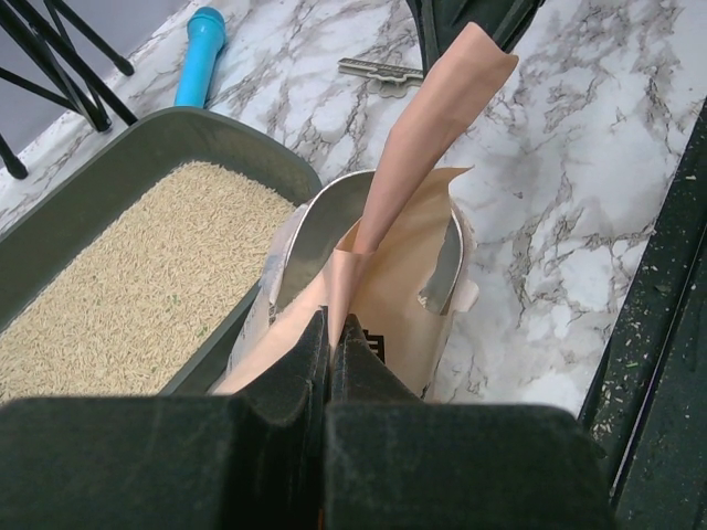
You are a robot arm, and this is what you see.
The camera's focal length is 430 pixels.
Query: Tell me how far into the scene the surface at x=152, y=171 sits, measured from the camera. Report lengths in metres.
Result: Depth: 0.470 metres.
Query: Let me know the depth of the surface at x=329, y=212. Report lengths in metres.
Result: Estimated at 0.217 metres.
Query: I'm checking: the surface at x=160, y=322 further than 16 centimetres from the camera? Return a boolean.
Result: True
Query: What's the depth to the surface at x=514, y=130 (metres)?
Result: It's about 0.425 metres away.
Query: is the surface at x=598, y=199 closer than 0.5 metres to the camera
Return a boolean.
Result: True
